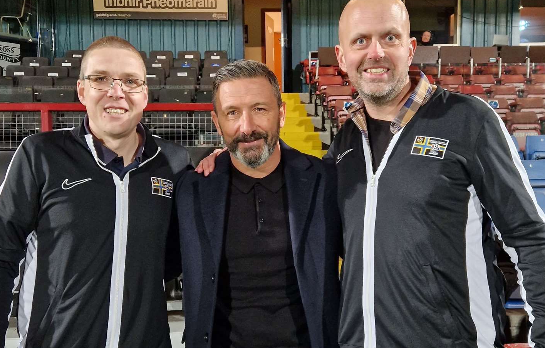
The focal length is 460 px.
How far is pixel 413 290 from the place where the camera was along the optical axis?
1276mm

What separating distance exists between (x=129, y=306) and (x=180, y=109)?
219 centimetres

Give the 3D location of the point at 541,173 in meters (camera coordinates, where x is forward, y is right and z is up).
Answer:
(4.12, 2.42, 0.01)

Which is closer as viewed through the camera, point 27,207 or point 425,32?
point 27,207

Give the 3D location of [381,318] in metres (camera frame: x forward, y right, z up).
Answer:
(1.30, 0.31, -0.41)

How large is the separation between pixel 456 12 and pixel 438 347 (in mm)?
10937

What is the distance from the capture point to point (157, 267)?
4.83ft

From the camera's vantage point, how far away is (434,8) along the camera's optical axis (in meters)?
10.7

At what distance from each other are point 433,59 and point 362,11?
659cm

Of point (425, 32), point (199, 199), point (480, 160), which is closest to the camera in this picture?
point (480, 160)

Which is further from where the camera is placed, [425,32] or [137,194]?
[425,32]

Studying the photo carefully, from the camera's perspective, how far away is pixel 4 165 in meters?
3.26

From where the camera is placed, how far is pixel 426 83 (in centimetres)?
142

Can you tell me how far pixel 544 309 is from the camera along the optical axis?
3.91ft

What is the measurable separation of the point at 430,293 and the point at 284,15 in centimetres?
1007

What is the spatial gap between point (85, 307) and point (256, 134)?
749mm

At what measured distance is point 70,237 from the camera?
1.39m

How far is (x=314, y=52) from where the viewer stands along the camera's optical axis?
31.8ft

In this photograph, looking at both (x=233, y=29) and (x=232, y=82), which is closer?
(x=232, y=82)

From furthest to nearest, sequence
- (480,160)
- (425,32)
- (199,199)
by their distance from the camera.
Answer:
(425,32)
(199,199)
(480,160)

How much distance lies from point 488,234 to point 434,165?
27cm

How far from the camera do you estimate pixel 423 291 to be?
1273mm

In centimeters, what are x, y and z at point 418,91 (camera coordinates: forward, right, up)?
(139, 44, 25)
